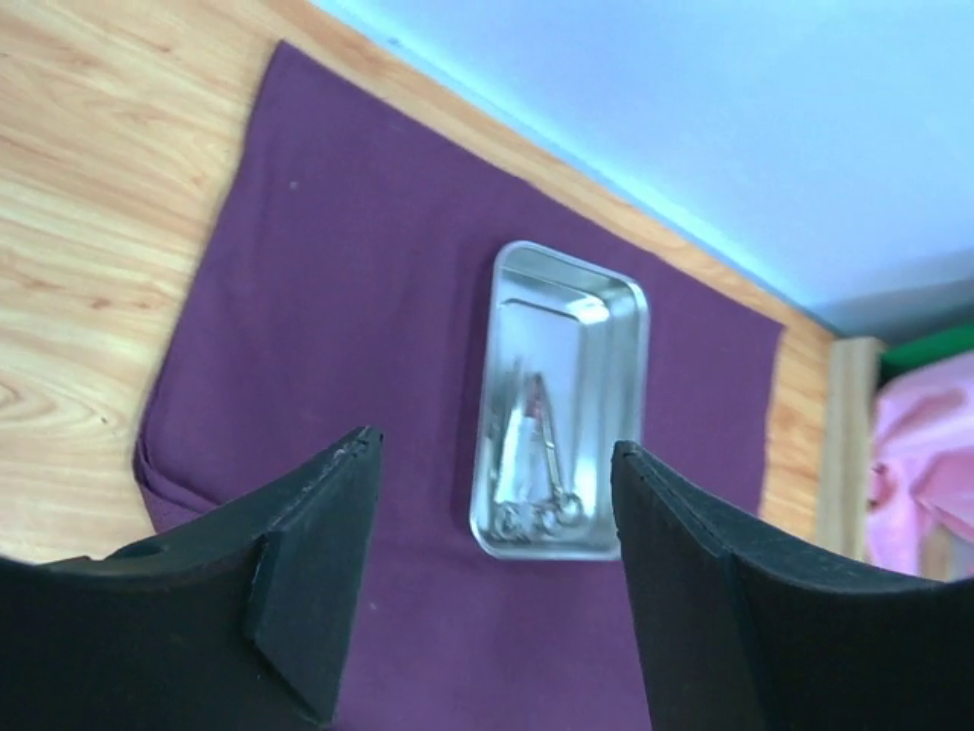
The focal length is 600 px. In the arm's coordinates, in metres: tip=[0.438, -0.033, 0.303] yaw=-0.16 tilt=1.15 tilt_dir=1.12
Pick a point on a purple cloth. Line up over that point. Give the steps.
Purple cloth: pixel (332, 319)
Where the gripper would land: (264, 465)
Offset right in the picture ≈ 0.036 m
Offset up in the picture ≈ 0.104 m
Picture right, in the arm's axes = (cos(yaw), sin(yaw)) = (cos(-0.16), sin(-0.16)) = (0.987, -0.159)
Picture up, in the arm's axes = (-sin(yaw), cos(yaw)) = (0.159, 0.987)
Move = offset right · picture right + offset up · picture up = 0.036 · (0.987, -0.159) + 0.104 · (0.159, 0.987) = (0.052, 0.097) m
Target = tip + move = (0.438, -0.033) + (0.052, 0.097) = (0.490, 0.064) m
Distance to move = √(0.052² + 0.097²) = 0.110 m
Lined up already (within 0.02 m)? 0.110 ≥ 0.02, so no
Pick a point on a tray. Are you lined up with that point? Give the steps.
Tray: pixel (563, 392)
Where the gripper would land: (264, 465)
Offset right in the picture ≈ 0.246 m
Offset up in the picture ≈ 0.073 m
Picture right, in the arm's axes = (cos(yaw), sin(yaw)) = (cos(-0.16), sin(-0.16)) = (0.987, -0.159)
Picture up, in the arm's axes = (-sin(yaw), cos(yaw)) = (0.159, 0.987)
Move = offset right · picture right + offset up · picture up = 0.246 · (0.987, -0.159) + 0.073 · (0.159, 0.987) = (0.254, 0.033) m
Target = tip + move = (0.438, -0.033) + (0.254, 0.033) = (0.692, 0.000) m
Distance to move = √(0.254² + 0.033²) = 0.256 m
Lined up (within 0.02 m)? 0.256 ≥ 0.02, so no
